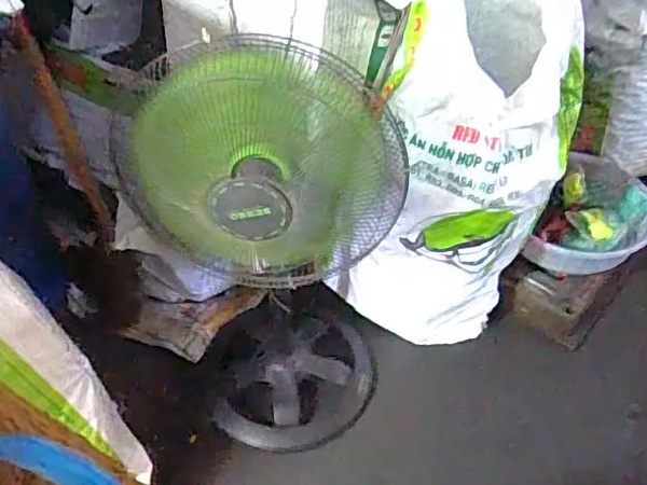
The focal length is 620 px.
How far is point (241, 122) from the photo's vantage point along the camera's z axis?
2.836 ft

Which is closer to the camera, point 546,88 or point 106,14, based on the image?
point 546,88

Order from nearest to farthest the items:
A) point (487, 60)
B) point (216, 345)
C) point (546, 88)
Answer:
point (546, 88) → point (487, 60) → point (216, 345)

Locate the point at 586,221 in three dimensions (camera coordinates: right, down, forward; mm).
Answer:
(690, -55, 1635)

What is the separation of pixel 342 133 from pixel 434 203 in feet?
0.77

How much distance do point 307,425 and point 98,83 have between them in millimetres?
878

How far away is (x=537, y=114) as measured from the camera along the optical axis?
103.1cm

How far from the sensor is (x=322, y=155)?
3.585 ft

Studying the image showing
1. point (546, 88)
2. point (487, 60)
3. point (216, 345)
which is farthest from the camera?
point (216, 345)

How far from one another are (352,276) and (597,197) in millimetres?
728

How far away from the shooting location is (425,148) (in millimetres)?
1130

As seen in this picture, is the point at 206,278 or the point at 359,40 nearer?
the point at 359,40

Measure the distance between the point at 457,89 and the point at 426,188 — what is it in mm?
193

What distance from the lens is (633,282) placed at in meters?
1.48

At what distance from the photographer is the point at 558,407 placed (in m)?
1.47

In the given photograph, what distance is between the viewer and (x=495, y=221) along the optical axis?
120.2cm

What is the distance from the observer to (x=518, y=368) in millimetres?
1514

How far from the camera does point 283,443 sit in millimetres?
1341

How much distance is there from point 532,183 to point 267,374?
68.7cm

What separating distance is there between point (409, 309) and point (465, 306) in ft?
0.44

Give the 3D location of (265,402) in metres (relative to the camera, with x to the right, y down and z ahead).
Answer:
(-0.126, 0.350, 1.358)

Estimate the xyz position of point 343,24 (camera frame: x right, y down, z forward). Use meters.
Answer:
(0.036, -0.389, 1.109)

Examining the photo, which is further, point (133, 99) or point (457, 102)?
point (133, 99)
